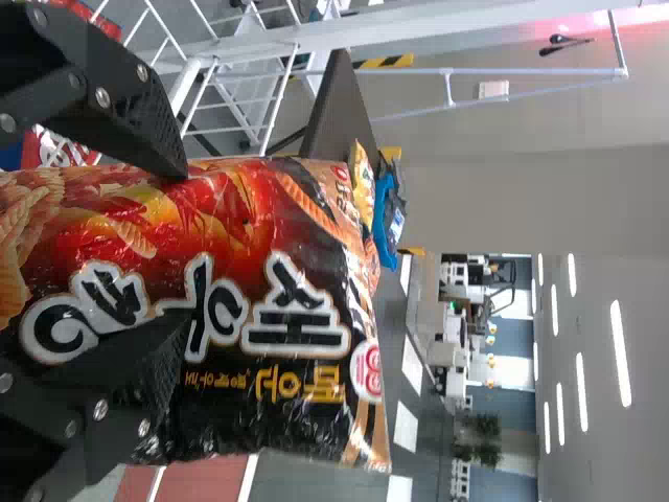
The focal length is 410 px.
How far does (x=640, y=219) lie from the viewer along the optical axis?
1.732 meters

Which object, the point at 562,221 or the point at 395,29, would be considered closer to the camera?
the point at 395,29

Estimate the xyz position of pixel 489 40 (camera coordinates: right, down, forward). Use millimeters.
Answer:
(663, -921, 1800)

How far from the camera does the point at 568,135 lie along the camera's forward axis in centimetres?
154.8

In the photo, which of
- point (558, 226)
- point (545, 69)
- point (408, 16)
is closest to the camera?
point (408, 16)

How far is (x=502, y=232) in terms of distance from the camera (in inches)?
80.09

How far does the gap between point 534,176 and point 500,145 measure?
7.97 inches

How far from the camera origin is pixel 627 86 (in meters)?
1.519

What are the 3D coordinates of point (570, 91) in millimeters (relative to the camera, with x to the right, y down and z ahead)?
(898, -613, 1588)

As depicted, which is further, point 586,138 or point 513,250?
point 513,250

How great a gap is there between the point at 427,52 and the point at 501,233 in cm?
94.2

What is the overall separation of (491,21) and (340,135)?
925 mm

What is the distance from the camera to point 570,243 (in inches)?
78.17

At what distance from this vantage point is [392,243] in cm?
152.7

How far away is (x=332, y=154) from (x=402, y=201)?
0.547 metres

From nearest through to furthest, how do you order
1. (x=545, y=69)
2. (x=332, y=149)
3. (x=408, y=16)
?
(x=408, y=16) < (x=332, y=149) < (x=545, y=69)

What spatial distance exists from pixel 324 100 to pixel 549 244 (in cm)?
147.6

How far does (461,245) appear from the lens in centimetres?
220.6

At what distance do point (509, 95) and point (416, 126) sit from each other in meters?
0.380

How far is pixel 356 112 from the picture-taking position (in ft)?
4.339

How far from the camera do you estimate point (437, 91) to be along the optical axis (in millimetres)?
1724

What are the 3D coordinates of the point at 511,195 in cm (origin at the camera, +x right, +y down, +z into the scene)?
(75.6, -23.5, 180.1)

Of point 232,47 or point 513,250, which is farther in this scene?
point 513,250
